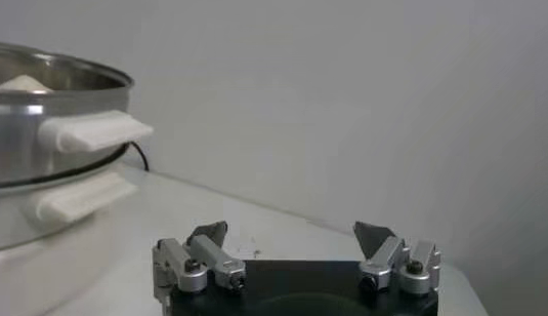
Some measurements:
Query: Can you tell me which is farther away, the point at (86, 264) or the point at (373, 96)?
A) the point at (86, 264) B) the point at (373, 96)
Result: B
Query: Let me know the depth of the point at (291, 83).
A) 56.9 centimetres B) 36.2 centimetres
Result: A
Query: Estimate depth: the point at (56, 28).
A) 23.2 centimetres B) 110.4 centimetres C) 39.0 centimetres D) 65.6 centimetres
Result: D
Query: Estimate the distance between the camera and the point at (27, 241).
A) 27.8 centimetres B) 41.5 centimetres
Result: A
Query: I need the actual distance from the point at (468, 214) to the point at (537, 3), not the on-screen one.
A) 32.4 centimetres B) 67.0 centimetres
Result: A
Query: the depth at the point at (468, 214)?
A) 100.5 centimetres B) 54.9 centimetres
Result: B
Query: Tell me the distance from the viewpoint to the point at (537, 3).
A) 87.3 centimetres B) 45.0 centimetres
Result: B
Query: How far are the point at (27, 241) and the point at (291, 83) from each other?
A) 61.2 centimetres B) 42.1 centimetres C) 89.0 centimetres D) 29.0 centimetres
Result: B
